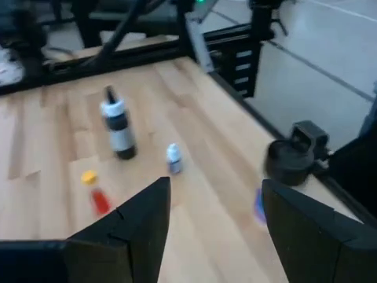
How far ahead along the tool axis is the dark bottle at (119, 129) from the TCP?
24.4 centimeters

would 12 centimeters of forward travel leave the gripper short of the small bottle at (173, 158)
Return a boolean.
True

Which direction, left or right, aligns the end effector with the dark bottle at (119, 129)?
Left

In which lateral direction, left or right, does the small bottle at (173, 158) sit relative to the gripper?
Left

